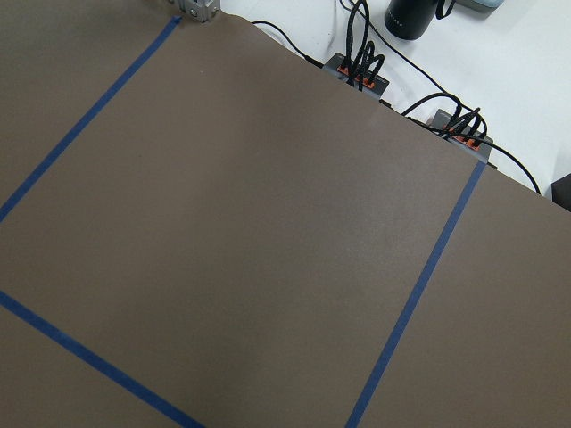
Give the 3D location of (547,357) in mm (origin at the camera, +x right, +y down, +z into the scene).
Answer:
(268, 148, 420)

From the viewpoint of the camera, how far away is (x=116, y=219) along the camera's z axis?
41.6cm

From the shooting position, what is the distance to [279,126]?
18.50 inches

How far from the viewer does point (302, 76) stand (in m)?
0.494

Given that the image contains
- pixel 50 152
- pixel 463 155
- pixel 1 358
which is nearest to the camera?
pixel 1 358

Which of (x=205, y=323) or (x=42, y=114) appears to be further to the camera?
(x=42, y=114)

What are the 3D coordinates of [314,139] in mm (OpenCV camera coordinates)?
(33, -83, 470)

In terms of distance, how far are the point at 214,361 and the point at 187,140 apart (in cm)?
23.2

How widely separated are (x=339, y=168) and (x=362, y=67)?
0.652 feet

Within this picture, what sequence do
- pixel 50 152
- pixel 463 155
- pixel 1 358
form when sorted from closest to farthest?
pixel 1 358 < pixel 50 152 < pixel 463 155

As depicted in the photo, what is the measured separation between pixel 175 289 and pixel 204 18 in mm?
323

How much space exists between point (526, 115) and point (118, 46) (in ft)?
1.961

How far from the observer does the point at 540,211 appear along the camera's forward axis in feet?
1.550

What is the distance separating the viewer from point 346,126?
1.574 feet

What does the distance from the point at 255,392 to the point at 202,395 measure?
48 millimetres

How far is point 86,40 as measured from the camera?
47.7 cm

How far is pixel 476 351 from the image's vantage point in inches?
16.30

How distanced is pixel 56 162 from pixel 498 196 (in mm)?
486

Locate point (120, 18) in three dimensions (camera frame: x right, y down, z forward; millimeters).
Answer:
(-197, -233, 492)

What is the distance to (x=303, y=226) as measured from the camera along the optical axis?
43.6 cm

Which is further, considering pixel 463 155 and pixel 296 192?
pixel 463 155

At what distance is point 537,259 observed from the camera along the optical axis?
45.3 centimetres
